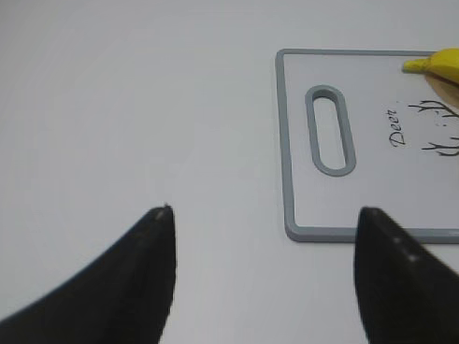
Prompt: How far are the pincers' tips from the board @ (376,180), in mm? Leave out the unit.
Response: 306

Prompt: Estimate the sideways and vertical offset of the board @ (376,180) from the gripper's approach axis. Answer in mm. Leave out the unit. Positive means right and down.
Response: (102, 120)

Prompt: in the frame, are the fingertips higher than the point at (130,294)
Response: yes

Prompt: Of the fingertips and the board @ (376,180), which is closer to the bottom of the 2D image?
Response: the fingertips

